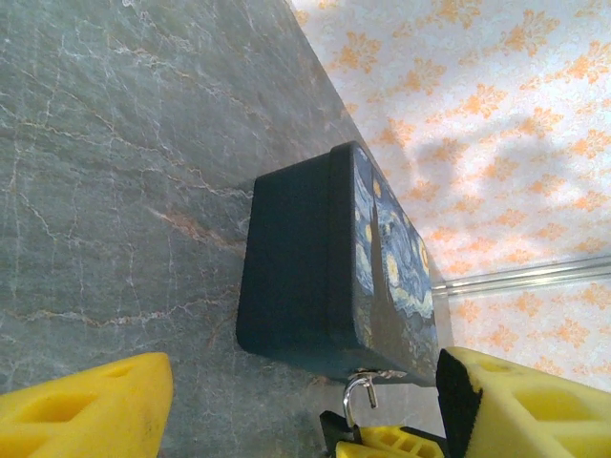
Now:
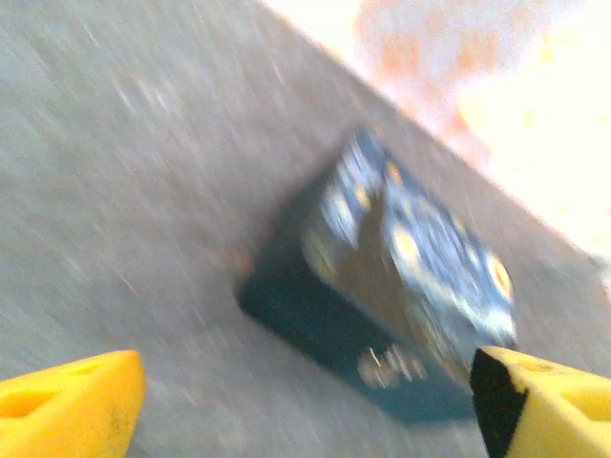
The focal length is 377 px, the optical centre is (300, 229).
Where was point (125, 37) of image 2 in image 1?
out of view
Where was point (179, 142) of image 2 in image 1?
[142, 60]
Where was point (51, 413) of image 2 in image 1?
on the gripper
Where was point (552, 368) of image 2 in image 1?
on the gripper
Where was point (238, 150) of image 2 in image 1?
[205, 95]
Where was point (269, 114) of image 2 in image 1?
[240, 66]
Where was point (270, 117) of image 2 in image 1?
[240, 70]
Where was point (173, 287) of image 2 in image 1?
[115, 247]
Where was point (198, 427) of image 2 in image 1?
hidden
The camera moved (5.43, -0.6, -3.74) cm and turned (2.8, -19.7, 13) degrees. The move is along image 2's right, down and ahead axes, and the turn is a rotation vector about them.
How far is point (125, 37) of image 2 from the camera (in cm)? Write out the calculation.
In image 1: out of view, so can't triangulate
Depth ~ 26.5 cm
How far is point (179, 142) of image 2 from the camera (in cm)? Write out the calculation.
In image 1: (142, 60)
Lens distortion: small
With the camera's turn undone = (142, 60) rotated by (-2.8, 19.7, -13) degrees = (253, 117)
Parallax in x = 253 - 179 = 74 px
Pixels from centre = 253 - 300 = -47 px
Depth = (focal length * move right - pixels from centre * move ahead) / parallax = (377 * 5.43 - (-47) * (-3.74)) / 74 = (2047.11 - 175.78) / 74 = 1871.33 / 74 = 25.3 cm
